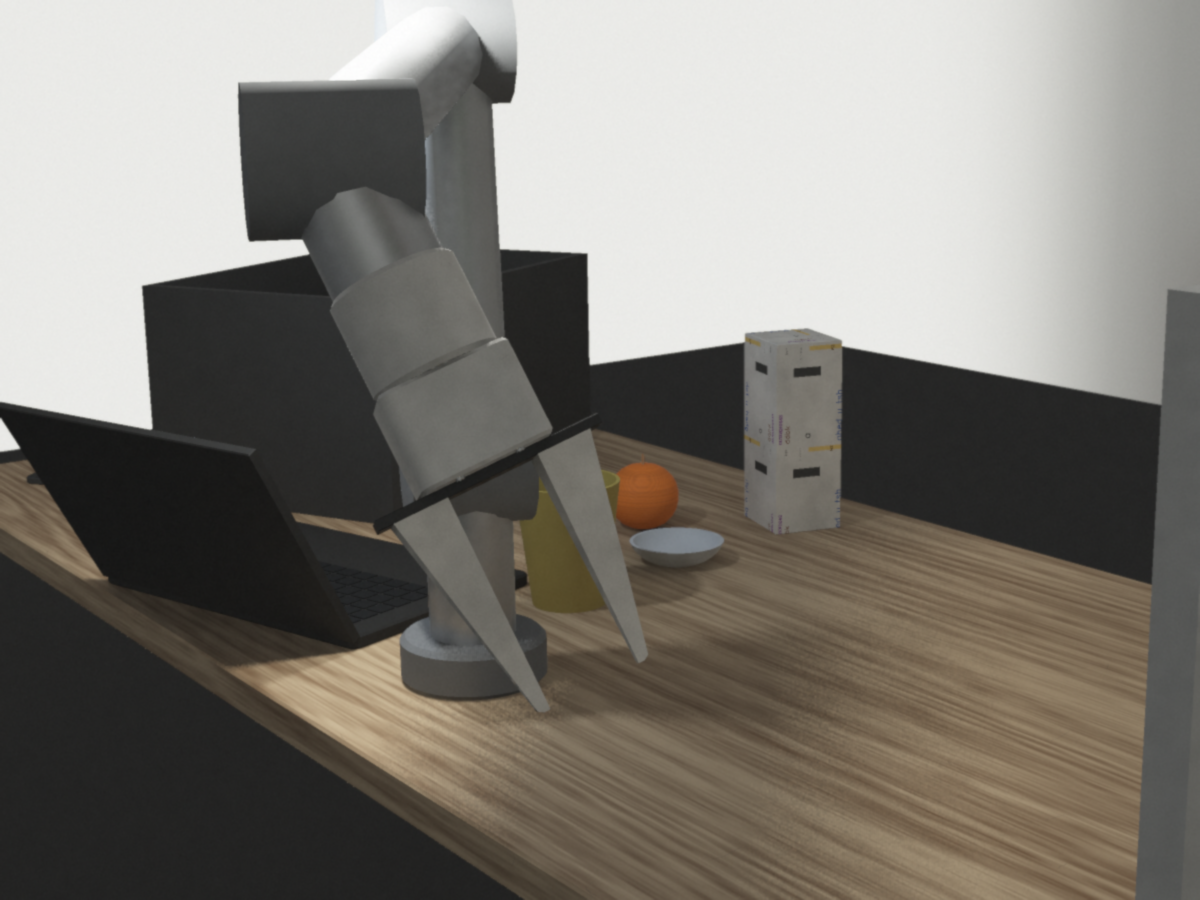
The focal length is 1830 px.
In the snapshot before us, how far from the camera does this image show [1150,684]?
0.663 m

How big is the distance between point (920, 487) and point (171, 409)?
12.710 feet

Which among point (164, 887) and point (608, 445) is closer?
point (608, 445)

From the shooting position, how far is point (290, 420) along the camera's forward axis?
1811 mm

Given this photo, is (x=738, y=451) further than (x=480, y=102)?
Yes

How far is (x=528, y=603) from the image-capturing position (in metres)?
1.533

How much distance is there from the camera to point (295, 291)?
207.5cm

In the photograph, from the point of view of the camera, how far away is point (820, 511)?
5.690 ft

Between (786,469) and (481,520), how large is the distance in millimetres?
484

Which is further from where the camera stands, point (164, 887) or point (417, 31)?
point (164, 887)

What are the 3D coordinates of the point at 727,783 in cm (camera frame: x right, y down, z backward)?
(8.1, 21.2, -116.3)

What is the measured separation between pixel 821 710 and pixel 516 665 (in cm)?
40.9

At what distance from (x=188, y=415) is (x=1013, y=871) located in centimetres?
109.8

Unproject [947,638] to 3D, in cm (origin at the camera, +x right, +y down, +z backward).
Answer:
(27.1, 14.7, -142.8)

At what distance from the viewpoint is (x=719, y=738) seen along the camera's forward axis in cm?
123.6

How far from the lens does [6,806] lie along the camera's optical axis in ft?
10.931

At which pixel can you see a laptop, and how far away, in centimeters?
[216, 531], 142.1 centimeters

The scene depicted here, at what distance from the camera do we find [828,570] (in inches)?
63.39
